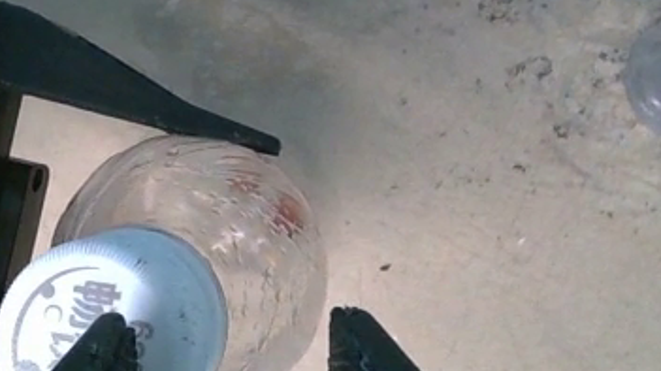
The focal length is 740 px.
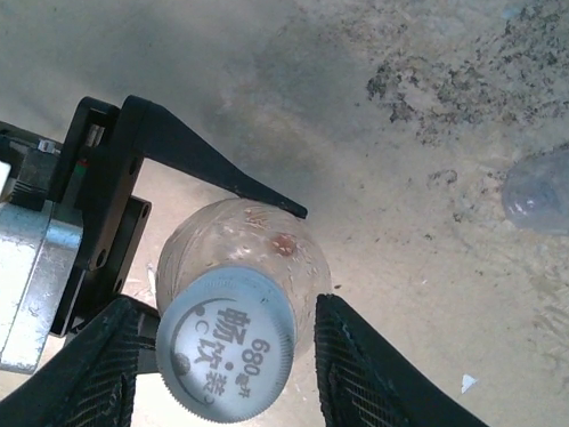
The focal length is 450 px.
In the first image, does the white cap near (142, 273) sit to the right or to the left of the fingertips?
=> left
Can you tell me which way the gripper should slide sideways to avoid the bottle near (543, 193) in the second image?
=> left
